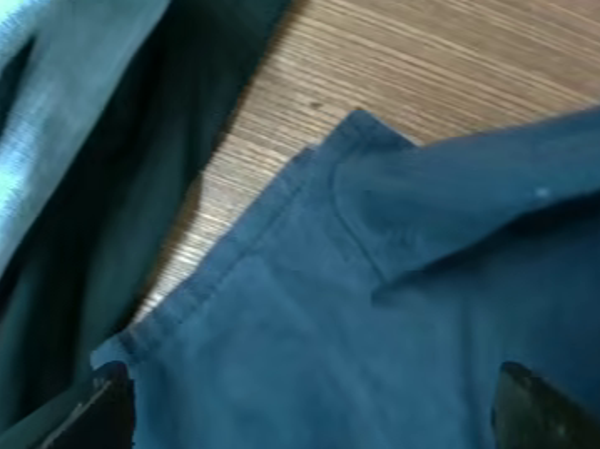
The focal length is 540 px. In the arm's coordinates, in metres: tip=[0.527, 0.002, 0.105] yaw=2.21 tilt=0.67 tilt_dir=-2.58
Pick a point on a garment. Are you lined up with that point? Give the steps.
Garment: pixel (582, 246)
Going straight down, the gripper lands at: (296, 348)
Error right in the image ~ 0.113 m
Error up in the image ~ 0.039 m
Image right, in the arm's axes = (cos(yaw), sin(yaw)) = (cos(2.21), sin(2.21)) = (-0.597, 0.803)
Image up, in the arm's axes = (-sin(yaw), cos(yaw)) = (-0.803, -0.597)
Move = error right * image right + error up * image up = 0.113 * (-0.597, 0.803) + 0.039 * (-0.803, -0.597) = (-0.099, 0.067) m
Goal = tip + move = (0.527, 0.002) + (-0.099, 0.067) = (0.428, 0.069) m
Length of the move = sqrt((-0.099)**2 + 0.067**2) = 0.120 m
Lined up (within 0.02 m)? 0.120 >= 0.02, so no
